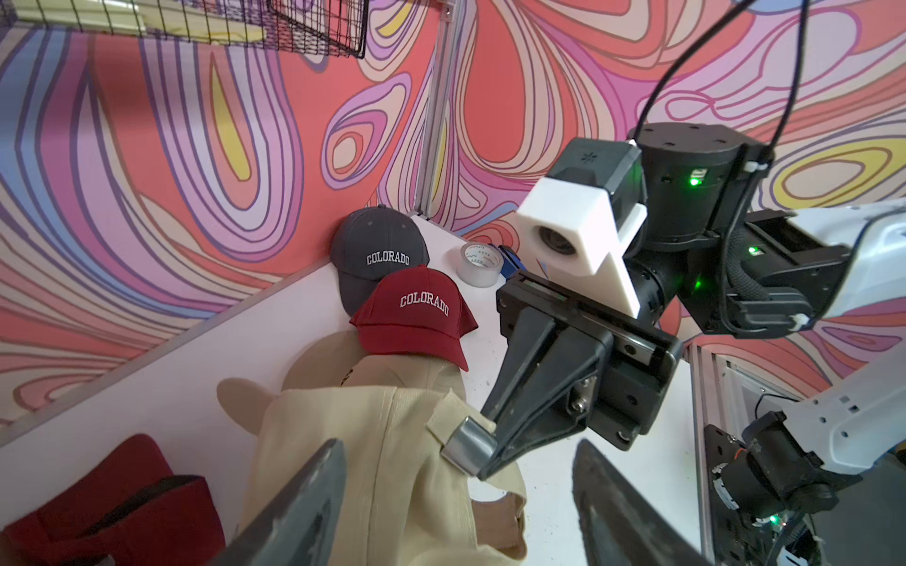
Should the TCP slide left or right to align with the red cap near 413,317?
Left.
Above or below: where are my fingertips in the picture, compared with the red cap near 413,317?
Below.
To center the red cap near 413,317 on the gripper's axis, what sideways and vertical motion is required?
6.1 cm left, 17.3 cm down.
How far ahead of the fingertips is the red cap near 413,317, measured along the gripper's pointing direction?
About 33.4 cm.
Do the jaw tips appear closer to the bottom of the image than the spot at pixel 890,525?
No.
